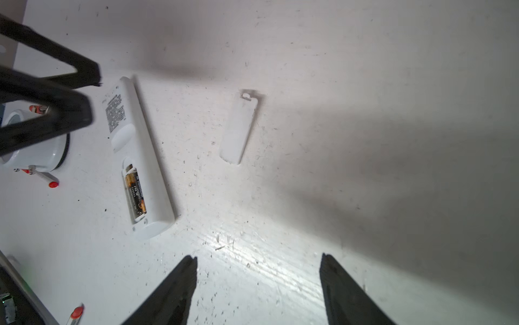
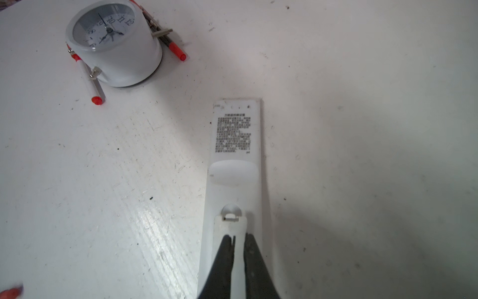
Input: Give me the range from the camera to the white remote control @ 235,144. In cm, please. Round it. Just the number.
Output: 16
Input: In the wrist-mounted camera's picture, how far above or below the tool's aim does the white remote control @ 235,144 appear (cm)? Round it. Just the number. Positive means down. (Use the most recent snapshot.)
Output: -2
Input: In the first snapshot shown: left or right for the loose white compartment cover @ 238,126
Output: left
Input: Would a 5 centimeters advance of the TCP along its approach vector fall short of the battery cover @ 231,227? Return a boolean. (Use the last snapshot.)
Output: false
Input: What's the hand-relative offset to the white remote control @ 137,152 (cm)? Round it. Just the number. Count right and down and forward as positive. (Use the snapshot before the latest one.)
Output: -13, 0, 12
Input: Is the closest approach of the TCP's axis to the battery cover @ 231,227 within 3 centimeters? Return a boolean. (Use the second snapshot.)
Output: true
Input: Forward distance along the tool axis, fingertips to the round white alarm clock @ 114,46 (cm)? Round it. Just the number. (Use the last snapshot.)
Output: 13
